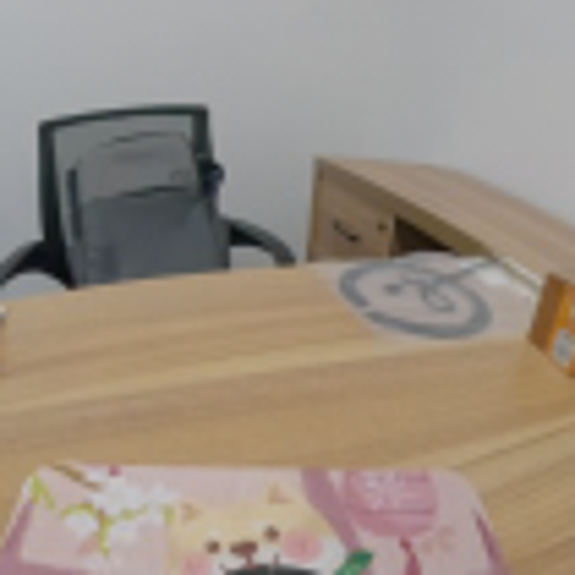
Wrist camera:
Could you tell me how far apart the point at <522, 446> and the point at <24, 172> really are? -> 59.3 in
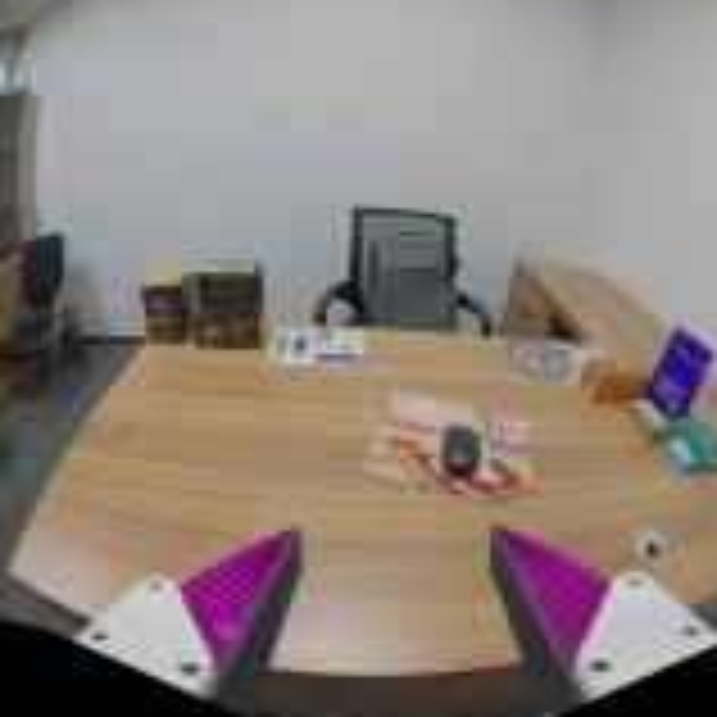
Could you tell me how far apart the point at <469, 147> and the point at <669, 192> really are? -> 37.3 in
